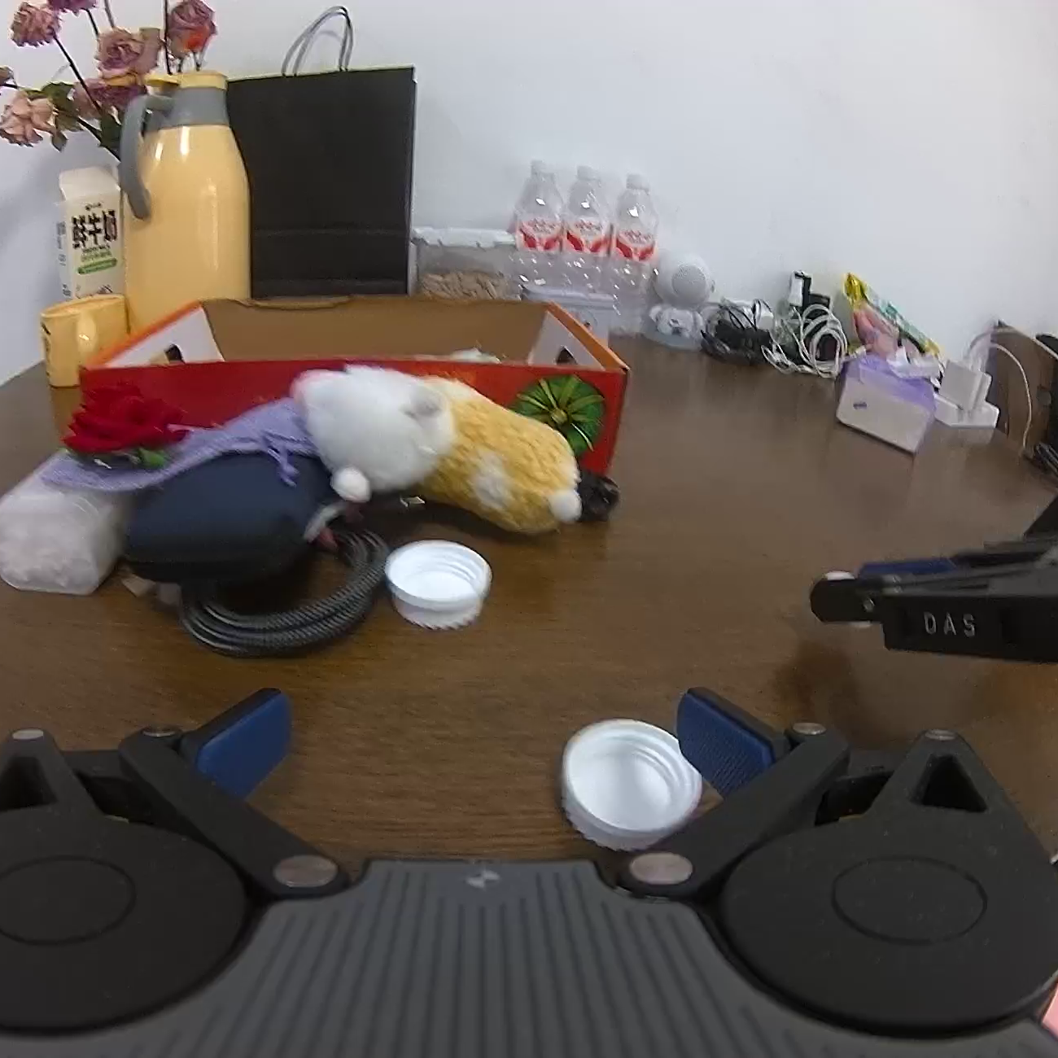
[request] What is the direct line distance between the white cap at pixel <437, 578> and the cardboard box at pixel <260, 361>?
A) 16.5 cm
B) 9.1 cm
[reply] A
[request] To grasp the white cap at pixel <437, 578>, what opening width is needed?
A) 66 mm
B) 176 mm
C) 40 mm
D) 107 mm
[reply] C
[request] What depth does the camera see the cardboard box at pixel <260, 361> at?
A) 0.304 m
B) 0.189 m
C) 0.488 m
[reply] A
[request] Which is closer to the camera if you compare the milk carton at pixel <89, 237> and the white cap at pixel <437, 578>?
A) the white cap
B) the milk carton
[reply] A
